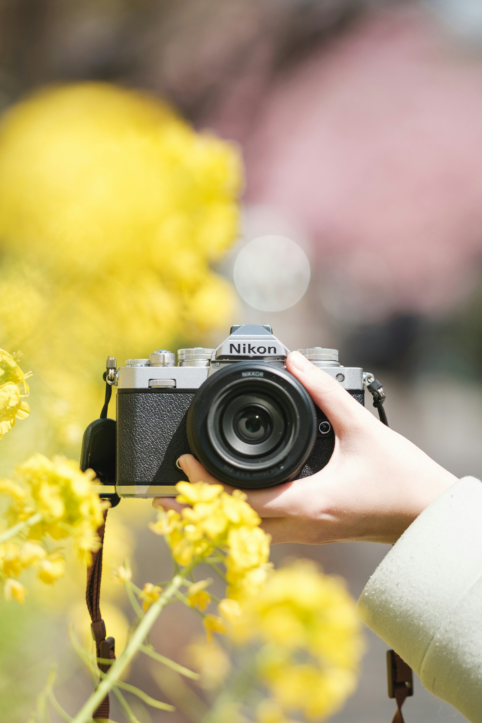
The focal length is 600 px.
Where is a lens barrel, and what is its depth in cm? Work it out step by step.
Pixel: (251, 425)
Edges: (191, 405), (312, 445)
Span in pixels = sqrt((312 - 191)**2 + (445 - 405)**2) = 127 px
Physical span ~ 7.0 cm
Distance from the camera = focal length * physical span / span in pixels = 600 * 7.0 / 127 = 33.1 cm
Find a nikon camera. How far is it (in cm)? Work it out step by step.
Pixel: (217, 416)
Edges: (85, 437), (363, 392)
Span in pixels = sqrt((363 - 85)**2 + (437 - 392)**2) = 282 px
Physical span ~ 16.4 cm
Distance from the camera = focal length * physical span / span in pixels = 600 * 16.4 / 282 = 34.9 cm
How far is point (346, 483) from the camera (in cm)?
32.1
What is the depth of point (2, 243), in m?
0.391
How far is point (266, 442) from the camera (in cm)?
33.3
